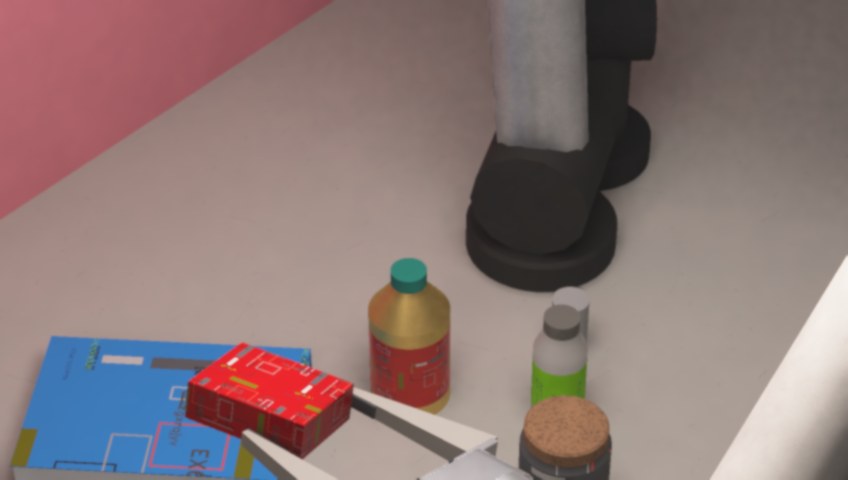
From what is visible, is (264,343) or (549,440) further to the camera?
(264,343)

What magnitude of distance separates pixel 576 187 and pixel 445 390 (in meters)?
0.21

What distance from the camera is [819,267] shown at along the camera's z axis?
183.0 cm

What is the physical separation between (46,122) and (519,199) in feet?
1.53

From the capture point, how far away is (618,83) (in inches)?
73.58

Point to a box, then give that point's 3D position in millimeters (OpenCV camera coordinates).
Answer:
(269,399), at (-99, 102, 1276)

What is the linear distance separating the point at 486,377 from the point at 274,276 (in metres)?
0.23

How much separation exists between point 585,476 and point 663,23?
76.0 centimetres

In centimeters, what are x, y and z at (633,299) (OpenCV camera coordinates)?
(18.9, 5.4, 179.8)

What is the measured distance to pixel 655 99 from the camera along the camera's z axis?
6.660 ft

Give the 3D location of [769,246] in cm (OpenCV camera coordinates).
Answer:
(32.2, 0.6, 185.3)

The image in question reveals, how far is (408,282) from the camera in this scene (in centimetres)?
160.7

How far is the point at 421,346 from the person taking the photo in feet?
5.34

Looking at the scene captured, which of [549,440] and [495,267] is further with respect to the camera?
[495,267]

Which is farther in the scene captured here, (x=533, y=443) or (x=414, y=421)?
(x=533, y=443)

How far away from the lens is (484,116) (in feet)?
6.59

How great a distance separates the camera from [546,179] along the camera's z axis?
1.73 m

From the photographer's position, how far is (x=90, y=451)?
5.309 ft
